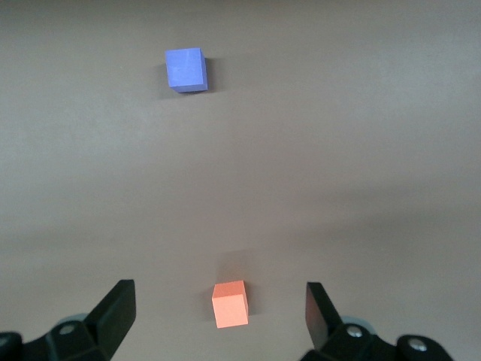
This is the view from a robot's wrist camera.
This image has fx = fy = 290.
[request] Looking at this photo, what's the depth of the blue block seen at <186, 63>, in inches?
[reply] It's roughly 19.3 inches from the lens.
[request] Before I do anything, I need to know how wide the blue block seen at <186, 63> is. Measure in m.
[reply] About 0.065 metres across.
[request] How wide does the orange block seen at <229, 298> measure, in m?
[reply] Around 0.065 metres across.
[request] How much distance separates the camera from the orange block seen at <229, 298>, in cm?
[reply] 55.5 centimetres, roughly.
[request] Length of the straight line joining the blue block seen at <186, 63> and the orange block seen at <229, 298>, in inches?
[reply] The distance is about 17.1 inches.
